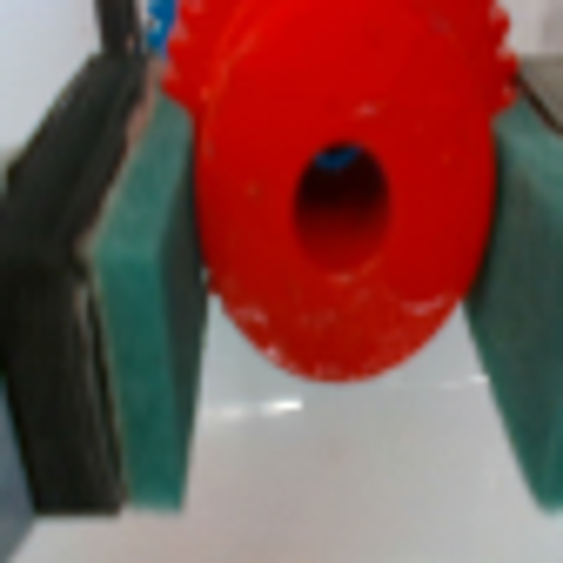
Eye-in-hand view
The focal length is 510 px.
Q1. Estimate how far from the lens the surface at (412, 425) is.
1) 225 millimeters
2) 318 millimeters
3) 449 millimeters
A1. 2) 318 millimeters

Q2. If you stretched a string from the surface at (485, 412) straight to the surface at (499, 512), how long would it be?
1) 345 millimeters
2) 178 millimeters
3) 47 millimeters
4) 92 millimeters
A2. 4) 92 millimeters

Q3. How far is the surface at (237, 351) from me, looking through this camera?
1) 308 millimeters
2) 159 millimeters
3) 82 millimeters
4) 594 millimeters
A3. 1) 308 millimeters

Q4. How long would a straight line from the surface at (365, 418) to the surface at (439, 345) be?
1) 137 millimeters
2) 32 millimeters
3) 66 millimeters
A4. 3) 66 millimeters

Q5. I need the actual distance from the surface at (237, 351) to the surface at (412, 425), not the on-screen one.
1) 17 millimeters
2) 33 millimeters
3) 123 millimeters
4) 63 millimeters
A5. 3) 123 millimeters

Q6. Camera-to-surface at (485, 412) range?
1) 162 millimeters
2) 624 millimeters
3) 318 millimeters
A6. 3) 318 millimeters

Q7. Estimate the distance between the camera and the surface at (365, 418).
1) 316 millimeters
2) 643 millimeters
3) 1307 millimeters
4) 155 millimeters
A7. 1) 316 millimeters

